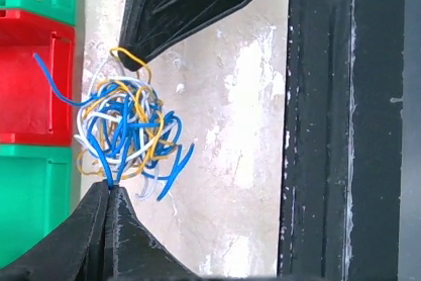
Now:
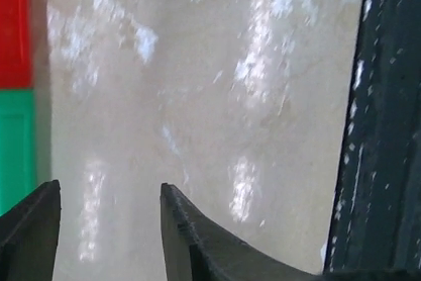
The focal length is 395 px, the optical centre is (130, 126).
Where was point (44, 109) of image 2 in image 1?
[77, 162]
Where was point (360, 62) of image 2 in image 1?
[287, 131]
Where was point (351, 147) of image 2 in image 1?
[287, 188]
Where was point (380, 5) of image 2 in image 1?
[296, 95]
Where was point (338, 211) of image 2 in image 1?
[282, 234]
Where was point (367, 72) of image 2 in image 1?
[293, 138]
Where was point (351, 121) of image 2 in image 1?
[285, 170]
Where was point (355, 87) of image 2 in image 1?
[286, 148]
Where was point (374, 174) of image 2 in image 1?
[304, 207]
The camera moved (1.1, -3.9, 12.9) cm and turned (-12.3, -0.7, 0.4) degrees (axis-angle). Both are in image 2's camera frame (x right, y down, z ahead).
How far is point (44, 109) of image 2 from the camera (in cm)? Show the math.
In image 1: (77, 162)
Lens distortion: small
Corrected for the turn = (77, 162) rotated by (12.3, 0.7, -0.4) degrees = (82, 77)
Shift in x = 82 - 44 = 38 px
Pixels from centre = 82 - 130 = -48 px
Depth = (focal length × move right - pixels from centre × move ahead) / shift = (395 × 1.1 - (-48) × 12.9) / 38 = (434.5 - (-619.2)) / 38 = 1053.7 / 38 = 27.7 cm
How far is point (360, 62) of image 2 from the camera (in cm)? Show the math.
In image 1: (287, 131)
Lens distortion: small
Corrected for the turn = (287, 131) rotated by (12.3, 0.7, -0.4) degrees = (296, 44)
Shift in x = 296 - 360 = -64 px
Pixels from centre = 296 - 130 = 166 px
Depth = (focal length × move right - pixels from centre × move ahead) / shift = (395 × 1.1 - 166 × 12.9) / (-64) = (434.5 - 2141.4) / (-64) = -1706.9 / (-64) = 26.7 cm
